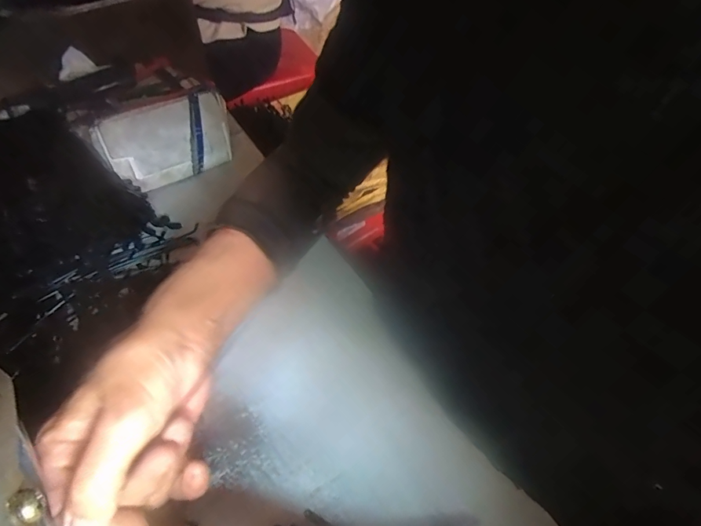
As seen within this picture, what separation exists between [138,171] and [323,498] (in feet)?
1.06

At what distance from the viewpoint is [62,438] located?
0.638ft

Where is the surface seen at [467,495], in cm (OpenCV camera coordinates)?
(6.7, 13.6, 26.5)

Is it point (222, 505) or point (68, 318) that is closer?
point (222, 505)

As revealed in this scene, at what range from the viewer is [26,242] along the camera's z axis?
321 mm

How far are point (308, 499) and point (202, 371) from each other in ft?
0.33

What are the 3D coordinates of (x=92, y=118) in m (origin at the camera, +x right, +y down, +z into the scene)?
(-0.255, -0.143, 0.411)

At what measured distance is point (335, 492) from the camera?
26.2cm

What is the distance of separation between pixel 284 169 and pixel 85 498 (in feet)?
0.78

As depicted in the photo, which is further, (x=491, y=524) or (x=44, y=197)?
(x=44, y=197)

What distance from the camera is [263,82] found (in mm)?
1021

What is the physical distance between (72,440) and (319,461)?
141 mm

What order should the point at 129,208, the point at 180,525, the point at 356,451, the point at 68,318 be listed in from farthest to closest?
the point at 129,208, the point at 68,318, the point at 356,451, the point at 180,525

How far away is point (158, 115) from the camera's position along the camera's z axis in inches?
15.42

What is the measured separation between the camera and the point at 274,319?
1.060 feet

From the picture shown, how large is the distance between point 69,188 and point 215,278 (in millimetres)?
190

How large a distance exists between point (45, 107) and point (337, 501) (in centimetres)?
44.4

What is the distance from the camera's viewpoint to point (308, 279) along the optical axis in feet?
1.10

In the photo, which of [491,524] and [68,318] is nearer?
[491,524]

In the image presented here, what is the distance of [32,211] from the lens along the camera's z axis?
1.056ft

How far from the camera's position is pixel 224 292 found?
0.27m

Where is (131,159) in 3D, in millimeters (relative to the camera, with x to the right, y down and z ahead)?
(-204, -96, 392)

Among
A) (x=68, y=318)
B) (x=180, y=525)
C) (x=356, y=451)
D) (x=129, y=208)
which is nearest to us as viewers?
(x=180, y=525)
